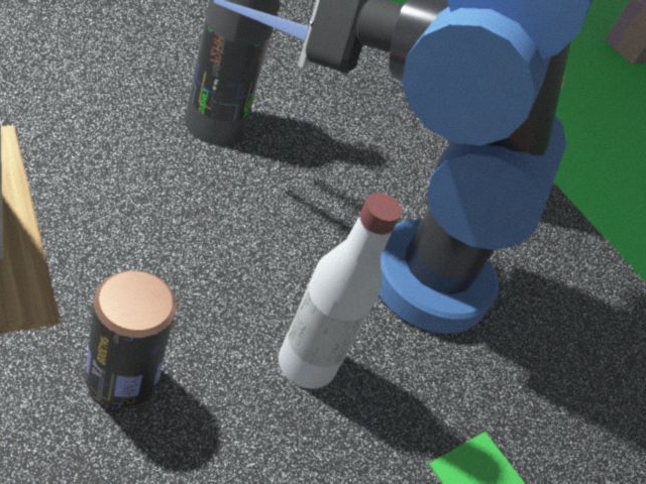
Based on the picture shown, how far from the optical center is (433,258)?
83.9 centimetres

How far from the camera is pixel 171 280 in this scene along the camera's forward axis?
2.688 feet

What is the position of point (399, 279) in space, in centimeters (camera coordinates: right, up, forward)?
(8.2, -4.1, 86.1)

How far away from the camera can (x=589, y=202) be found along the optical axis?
2.667m

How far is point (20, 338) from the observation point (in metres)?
0.729

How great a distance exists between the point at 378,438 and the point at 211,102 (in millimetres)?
423

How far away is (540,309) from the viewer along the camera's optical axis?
943mm

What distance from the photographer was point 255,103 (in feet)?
3.425

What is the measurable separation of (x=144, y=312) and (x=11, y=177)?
0.198m

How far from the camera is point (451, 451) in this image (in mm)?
778

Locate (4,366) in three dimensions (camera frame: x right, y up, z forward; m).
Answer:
(-0.283, -0.111, 0.706)

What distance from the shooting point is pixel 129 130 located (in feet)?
3.102

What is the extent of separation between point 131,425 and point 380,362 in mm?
261

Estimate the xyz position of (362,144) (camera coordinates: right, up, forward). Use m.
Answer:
(0.052, 0.127, 1.050)

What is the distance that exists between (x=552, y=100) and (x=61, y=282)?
0.491 metres

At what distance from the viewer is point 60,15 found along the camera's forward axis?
1050 millimetres
